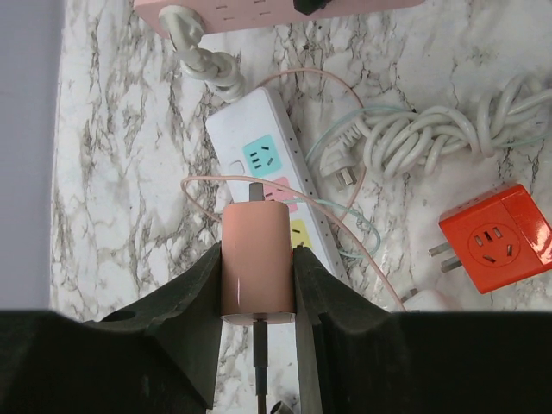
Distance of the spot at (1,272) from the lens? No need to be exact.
Its depth is about 54 centimeters.
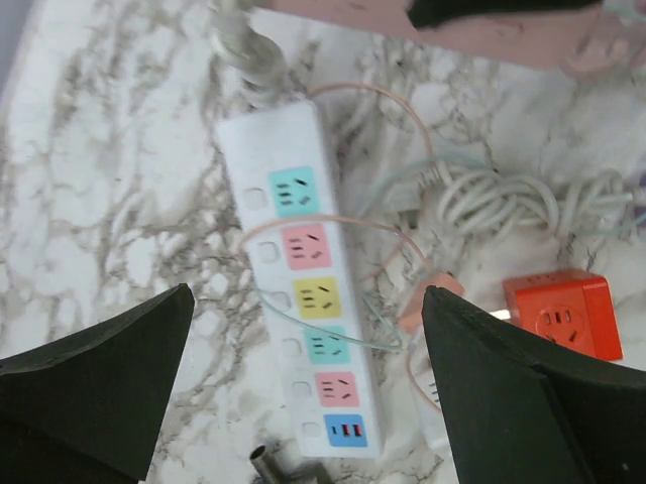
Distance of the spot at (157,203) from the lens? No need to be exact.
Its depth is about 42 centimeters.
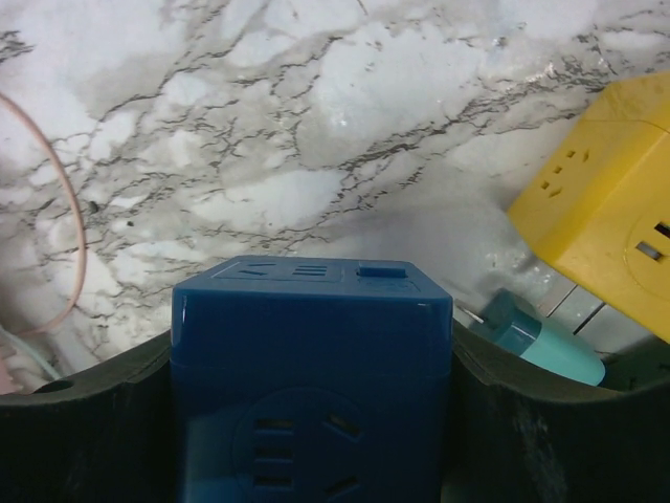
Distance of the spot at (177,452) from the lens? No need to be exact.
Its depth is about 9 centimeters.
